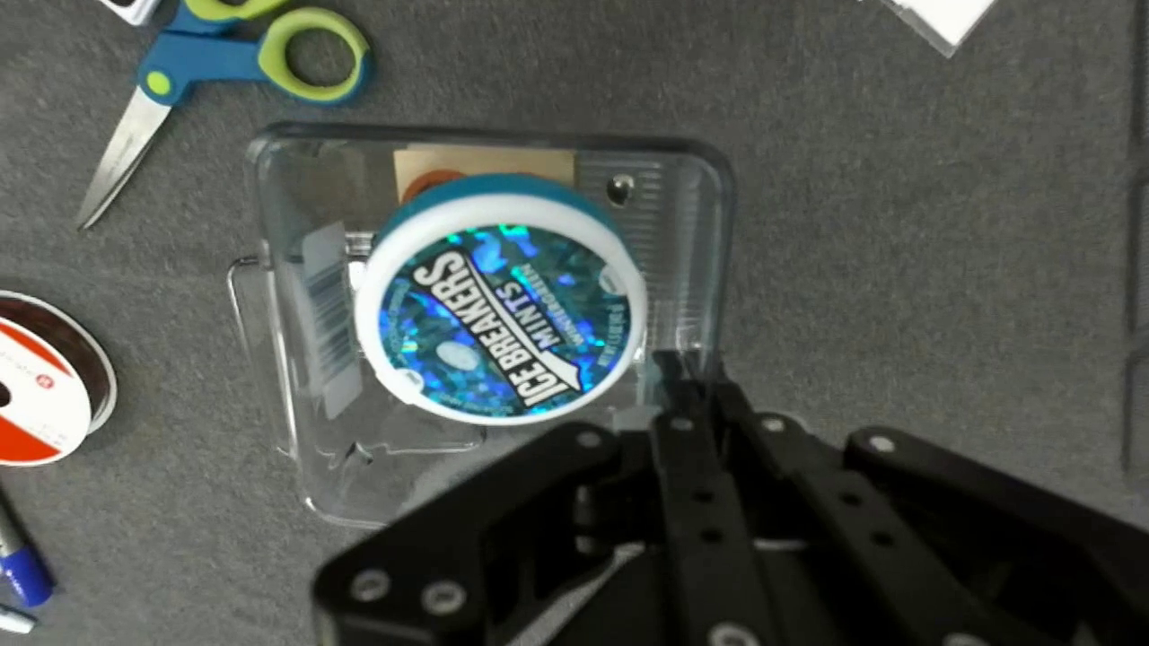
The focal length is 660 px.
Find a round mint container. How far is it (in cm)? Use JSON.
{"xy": [500, 297], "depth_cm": 15.9}
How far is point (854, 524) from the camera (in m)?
0.091
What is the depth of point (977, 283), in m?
0.368
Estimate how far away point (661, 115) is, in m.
0.323
